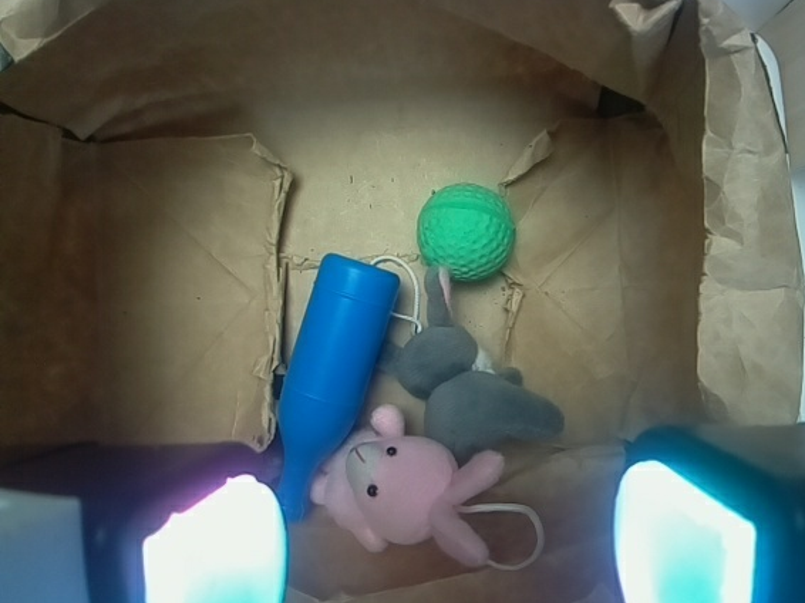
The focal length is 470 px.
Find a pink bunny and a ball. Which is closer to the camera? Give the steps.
Pink bunny: pixel (400, 491), depth ≈ 16.6 cm
Ball: pixel (465, 233), depth ≈ 19.0 cm
Compare the depths: 16.6 < 19.0
Answer: pink bunny
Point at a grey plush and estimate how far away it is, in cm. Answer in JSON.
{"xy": [462, 393], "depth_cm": 18.0}
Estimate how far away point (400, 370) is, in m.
0.20
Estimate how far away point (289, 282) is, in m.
0.22
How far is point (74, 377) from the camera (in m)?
0.20
